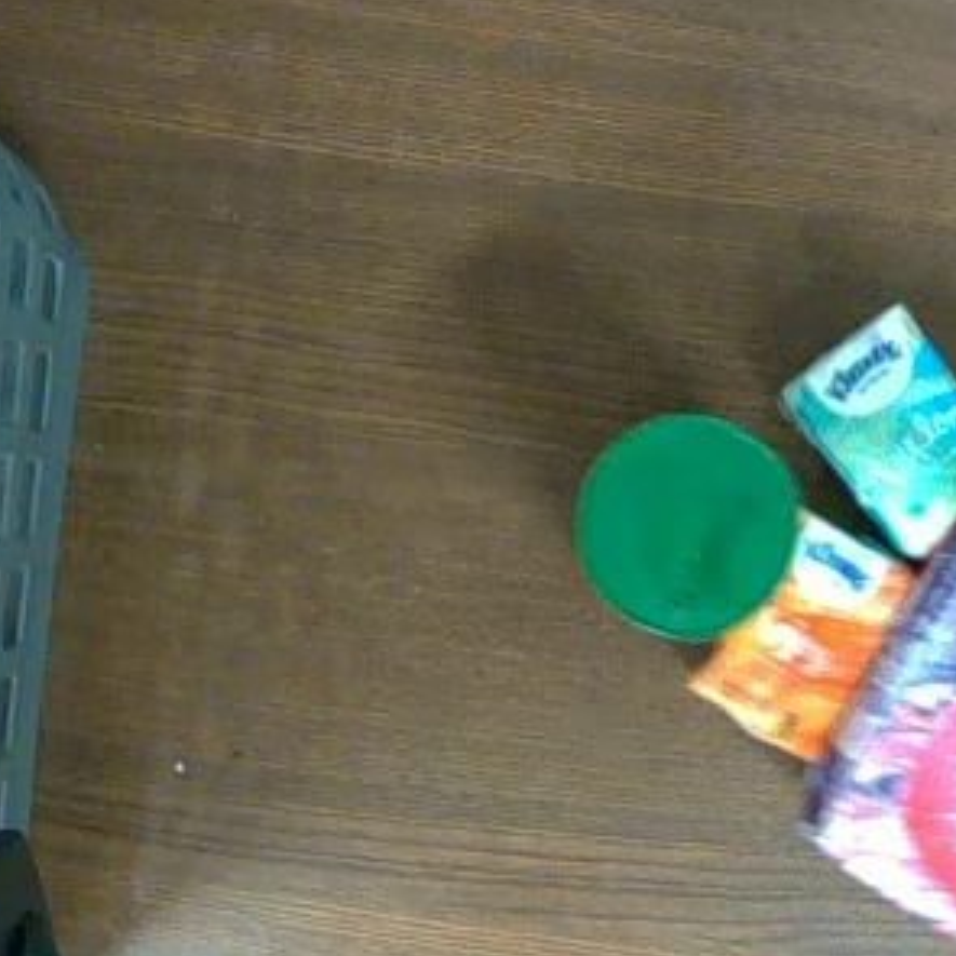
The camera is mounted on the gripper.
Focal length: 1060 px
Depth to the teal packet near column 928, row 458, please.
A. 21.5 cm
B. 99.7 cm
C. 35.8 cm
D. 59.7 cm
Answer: C. 35.8 cm
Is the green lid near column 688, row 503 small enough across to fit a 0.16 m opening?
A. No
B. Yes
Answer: B. Yes
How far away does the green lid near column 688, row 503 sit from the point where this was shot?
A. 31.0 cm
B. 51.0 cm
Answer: A. 31.0 cm
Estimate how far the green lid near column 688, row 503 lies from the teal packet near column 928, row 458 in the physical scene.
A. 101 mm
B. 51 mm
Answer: A. 101 mm
